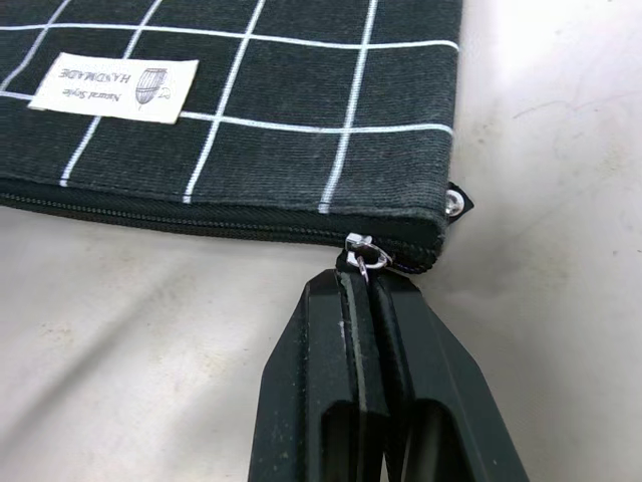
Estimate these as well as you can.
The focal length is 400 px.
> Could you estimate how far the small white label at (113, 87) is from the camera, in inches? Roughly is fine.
Estimated at 5 in.
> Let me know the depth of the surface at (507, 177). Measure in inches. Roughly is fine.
4 in from the camera.
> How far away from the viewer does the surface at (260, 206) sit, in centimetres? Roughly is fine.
Estimated at 10 cm.
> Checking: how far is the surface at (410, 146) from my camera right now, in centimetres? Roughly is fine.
The surface at (410, 146) sits about 11 cm away.
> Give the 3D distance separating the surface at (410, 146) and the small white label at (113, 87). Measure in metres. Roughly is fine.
It's about 0.09 m.
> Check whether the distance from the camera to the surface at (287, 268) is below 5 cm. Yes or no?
No
